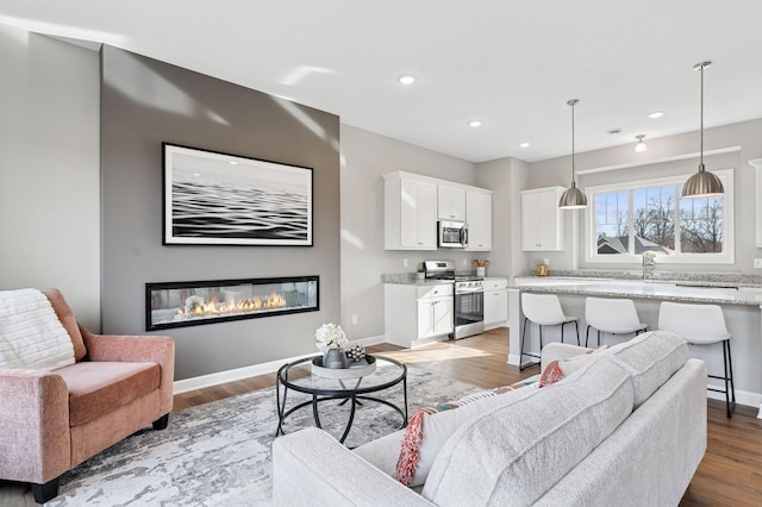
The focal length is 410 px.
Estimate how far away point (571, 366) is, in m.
1.708
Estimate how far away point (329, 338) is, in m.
2.730
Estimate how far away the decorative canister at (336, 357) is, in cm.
265.4
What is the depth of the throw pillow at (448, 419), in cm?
114.3
